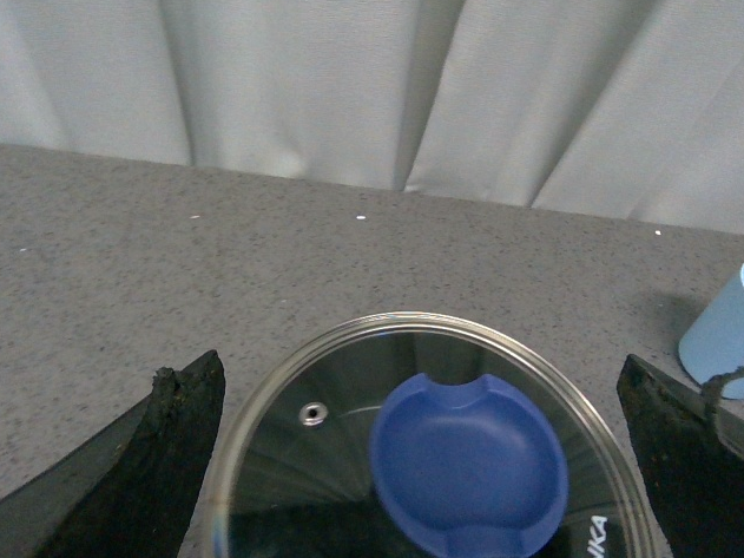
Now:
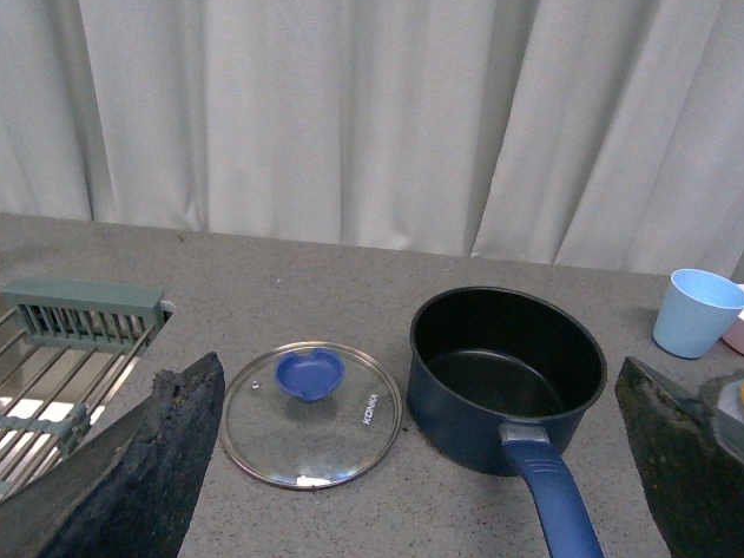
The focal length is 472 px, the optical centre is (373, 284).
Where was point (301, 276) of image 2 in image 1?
[101, 235]
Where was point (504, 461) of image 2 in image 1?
out of view
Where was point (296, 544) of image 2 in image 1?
out of view
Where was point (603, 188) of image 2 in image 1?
[636, 91]
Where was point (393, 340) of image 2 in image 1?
[242, 379]
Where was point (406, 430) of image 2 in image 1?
out of view
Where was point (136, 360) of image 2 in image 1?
out of view
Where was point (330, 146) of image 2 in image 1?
out of view
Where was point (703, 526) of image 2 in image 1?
on the gripper
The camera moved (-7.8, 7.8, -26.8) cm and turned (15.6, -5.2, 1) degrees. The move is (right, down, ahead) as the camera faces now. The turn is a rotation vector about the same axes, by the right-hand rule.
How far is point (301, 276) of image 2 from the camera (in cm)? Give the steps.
In image 1: (101, 235)
Lens distortion: small
Without the rotation = (101, 235) rotated by (-15.6, 5.2, -1) degrees = (153, 368)
Parallax in x = 153 - 301 = -148 px
Pixels from centre = 153 - 373 = -220 px
Depth = (focal length · move right - pixels from centre · move ahead) / parallax = (472 · (-7.8) - (-220) · (-26.8)) / (-148) = (-3681.6 - 5896) / (-148) = -9577.6 / (-148) = 64.7 cm
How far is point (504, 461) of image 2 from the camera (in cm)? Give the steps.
In image 1: out of view, so can't triangulate
Depth ≈ 38.5 cm
